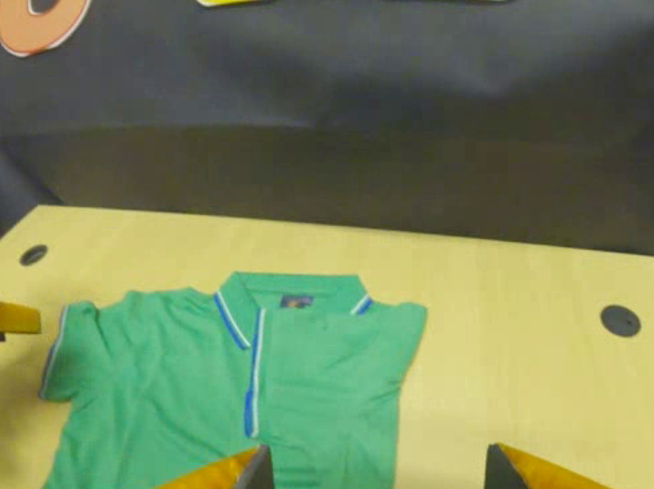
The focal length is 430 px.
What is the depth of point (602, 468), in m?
0.302
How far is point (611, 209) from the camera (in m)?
0.491
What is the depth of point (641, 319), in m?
0.452
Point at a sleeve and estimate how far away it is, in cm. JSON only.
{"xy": [86, 354], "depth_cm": 38.0}
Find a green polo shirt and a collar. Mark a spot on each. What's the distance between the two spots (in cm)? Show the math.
Green polo shirt: at (193, 374), depth: about 37.4 cm
Collar: at (252, 294), depth: about 47.2 cm
Gap in the image plane: about 8.9 cm
Depth gap = 47.2 - 37.4 = 9.8 cm
Straight-line distance = sqrt(gap in the image plane^2 + depth gap^2) = sqrt(8.9^2 + 9.8^2) = 13.2 cm
